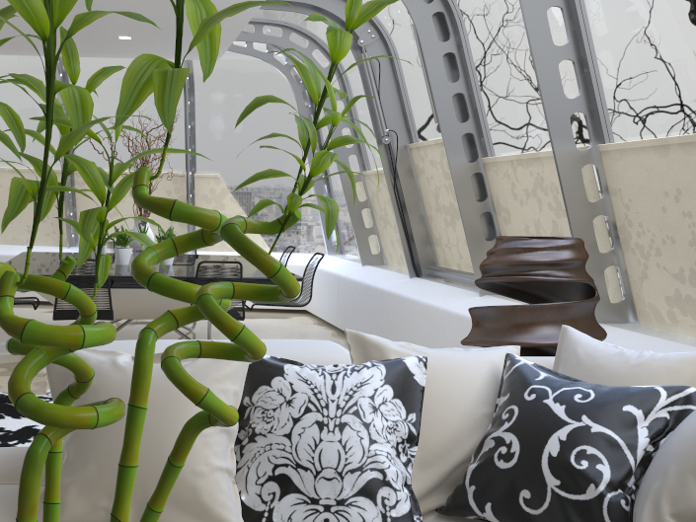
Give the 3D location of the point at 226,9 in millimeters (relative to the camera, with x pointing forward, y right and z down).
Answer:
(895, -125, -260)

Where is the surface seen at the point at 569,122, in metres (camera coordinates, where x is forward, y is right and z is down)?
(4.90, 1.22, -0.77)

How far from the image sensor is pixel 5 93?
421 inches

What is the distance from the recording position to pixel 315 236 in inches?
448

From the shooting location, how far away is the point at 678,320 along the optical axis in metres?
4.67

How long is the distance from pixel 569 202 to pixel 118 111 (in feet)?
13.8

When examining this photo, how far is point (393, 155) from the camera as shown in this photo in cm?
779

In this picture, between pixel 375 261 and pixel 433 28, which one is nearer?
pixel 433 28

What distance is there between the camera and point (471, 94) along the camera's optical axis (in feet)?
20.9

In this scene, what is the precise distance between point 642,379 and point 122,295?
534 cm

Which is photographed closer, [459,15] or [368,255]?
[459,15]

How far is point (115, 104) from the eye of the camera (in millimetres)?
10756

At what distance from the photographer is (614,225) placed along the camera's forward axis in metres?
5.01

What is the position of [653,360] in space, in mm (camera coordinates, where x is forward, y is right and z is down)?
(2620, 893, 292)

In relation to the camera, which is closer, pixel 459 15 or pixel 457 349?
pixel 457 349

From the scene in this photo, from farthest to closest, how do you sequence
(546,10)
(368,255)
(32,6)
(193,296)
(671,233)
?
(368,255), (546,10), (671,233), (193,296), (32,6)

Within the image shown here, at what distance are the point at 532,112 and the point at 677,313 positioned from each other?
1.66 meters

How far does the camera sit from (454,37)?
20.7 feet

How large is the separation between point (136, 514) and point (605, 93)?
3.60 meters

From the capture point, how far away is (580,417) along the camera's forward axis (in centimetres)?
234

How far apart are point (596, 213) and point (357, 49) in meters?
3.42

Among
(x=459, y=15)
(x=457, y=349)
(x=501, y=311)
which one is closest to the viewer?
(x=457, y=349)

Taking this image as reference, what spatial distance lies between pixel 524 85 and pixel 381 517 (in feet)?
13.0
